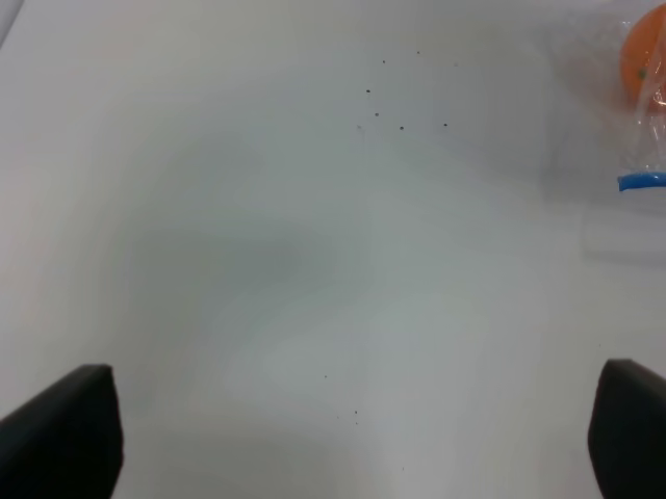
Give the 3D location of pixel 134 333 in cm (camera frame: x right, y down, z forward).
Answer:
(-13.5, 5.3, 42.0)

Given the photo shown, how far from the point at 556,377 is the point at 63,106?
1.365 ft

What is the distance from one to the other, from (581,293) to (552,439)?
109 mm

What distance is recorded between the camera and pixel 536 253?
1.480ft

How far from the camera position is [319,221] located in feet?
1.511

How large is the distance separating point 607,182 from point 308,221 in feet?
0.750

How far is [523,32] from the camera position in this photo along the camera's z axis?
55.2 cm

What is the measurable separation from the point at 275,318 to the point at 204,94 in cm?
20.4

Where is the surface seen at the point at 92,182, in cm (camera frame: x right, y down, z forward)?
(-18.3, -5.3, 47.1)

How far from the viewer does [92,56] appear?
0.528 meters

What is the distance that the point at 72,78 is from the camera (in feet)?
1.696

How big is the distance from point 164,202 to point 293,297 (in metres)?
0.123

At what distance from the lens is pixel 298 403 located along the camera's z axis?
1.292 ft

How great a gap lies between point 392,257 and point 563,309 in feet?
0.393

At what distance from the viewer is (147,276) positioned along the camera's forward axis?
439 mm

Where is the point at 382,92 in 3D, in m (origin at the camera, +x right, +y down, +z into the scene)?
(0.035, -0.132, 0.516)

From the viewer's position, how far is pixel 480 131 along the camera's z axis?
501 mm

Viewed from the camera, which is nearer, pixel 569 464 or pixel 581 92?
pixel 569 464

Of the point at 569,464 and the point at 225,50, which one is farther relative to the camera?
the point at 225,50

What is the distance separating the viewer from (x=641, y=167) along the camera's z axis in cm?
48.9
